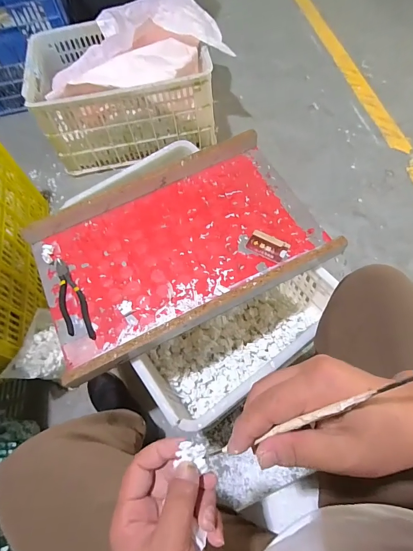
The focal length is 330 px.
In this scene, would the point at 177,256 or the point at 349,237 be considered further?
the point at 349,237

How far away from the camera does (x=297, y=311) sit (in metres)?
0.828

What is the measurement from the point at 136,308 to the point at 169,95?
2.410 feet

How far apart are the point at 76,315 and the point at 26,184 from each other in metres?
0.644

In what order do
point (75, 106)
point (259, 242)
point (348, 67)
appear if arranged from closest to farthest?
point (259, 242) → point (75, 106) → point (348, 67)

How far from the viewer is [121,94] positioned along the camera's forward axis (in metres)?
1.019

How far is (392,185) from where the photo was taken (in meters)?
1.152

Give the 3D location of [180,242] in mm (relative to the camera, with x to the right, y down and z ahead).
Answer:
(-59, -74, 743)

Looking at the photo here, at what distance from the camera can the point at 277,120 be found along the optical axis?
134.0cm

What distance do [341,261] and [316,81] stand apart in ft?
2.890

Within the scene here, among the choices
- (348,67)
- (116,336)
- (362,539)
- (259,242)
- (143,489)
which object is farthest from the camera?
(348,67)

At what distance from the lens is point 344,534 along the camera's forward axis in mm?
301

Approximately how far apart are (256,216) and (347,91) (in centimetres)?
100.7

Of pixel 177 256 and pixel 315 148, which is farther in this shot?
pixel 315 148

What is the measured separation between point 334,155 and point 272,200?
632 mm

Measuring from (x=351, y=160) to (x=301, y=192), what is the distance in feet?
0.798

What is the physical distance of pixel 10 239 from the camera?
2.971 feet

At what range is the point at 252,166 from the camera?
0.818m

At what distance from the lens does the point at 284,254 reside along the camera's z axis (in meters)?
0.708

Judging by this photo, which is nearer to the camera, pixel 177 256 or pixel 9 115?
pixel 177 256

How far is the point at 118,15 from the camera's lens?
115.7 centimetres

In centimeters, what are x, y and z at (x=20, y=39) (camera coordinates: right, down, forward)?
(-69.9, -88.8, 125.3)

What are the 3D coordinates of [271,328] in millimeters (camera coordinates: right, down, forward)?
(165, 136, 847)
